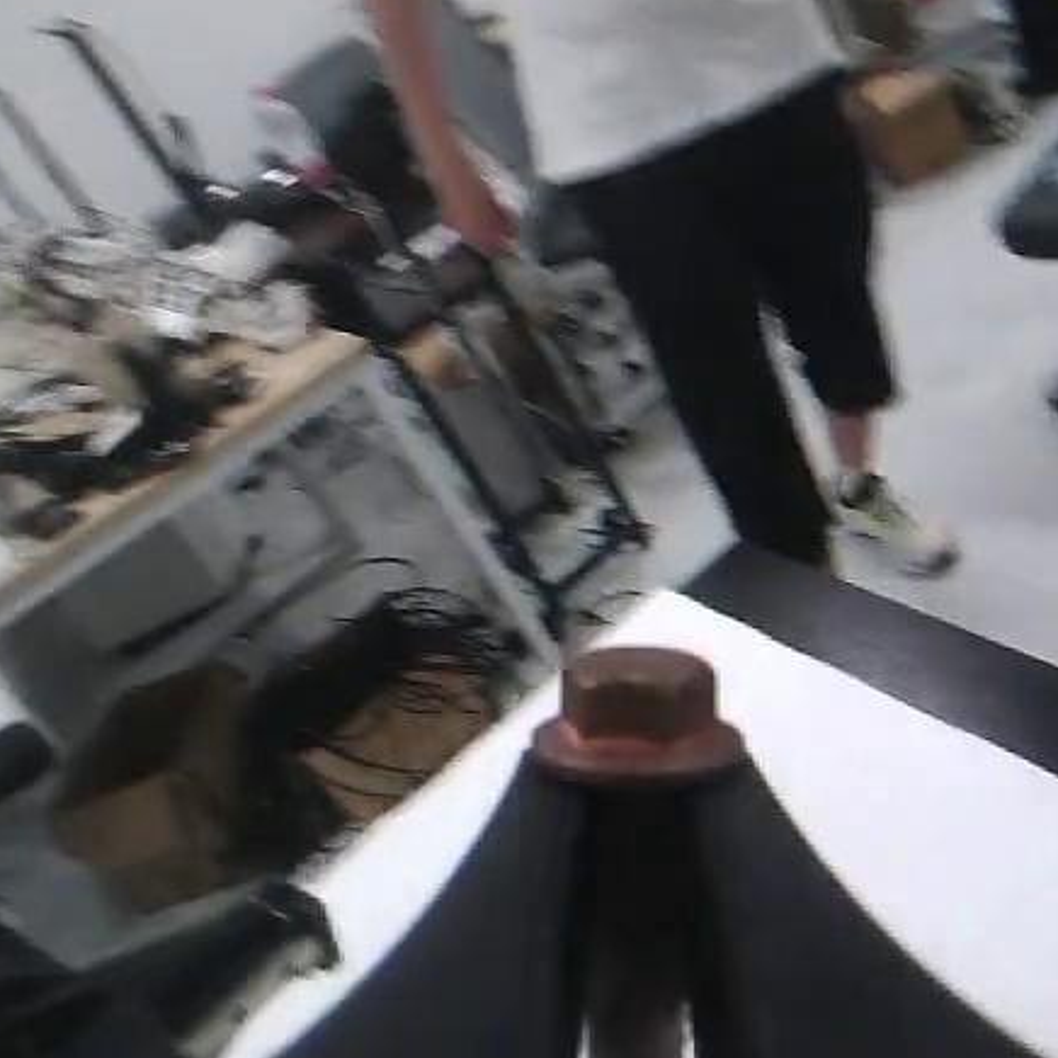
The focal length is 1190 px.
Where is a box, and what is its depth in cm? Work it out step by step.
Position in the image: (903, 115)
Edges: (885, 73), (935, 173)
Apparent size = sqrt((935 - 885)^2 + (173 - 73)^2) = 112 px
Actual size ≈ 29.0 cm
Distance = focal length * actual size / apparent size = 1190 * 29.0 / 112 = 308.1 cm
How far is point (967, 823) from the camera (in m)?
0.651
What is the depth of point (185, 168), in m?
1.960
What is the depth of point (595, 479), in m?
2.472
